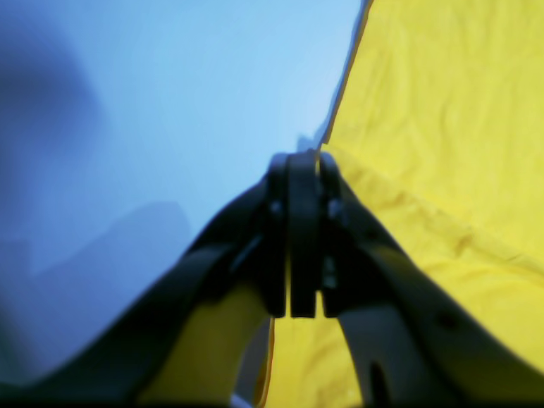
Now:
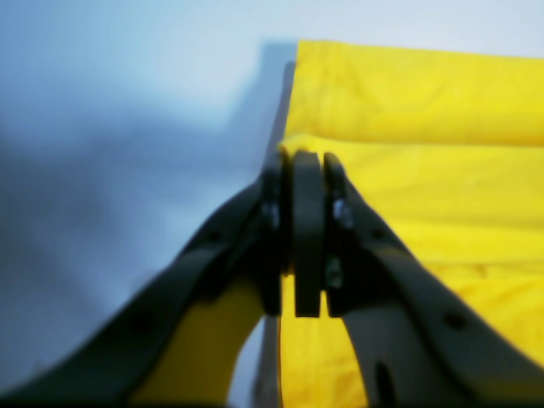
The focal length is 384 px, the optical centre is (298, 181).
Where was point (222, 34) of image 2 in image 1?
out of view
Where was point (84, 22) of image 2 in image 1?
out of view
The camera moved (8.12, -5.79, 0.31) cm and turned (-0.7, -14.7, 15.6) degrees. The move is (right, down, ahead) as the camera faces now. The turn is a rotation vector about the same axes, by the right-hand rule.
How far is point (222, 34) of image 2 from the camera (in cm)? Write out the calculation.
In image 1: out of view, so can't triangulate
Depth ≈ 22.1 cm
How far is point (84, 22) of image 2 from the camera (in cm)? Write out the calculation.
In image 1: out of view, so can't triangulate
Depth ≈ 22.8 cm
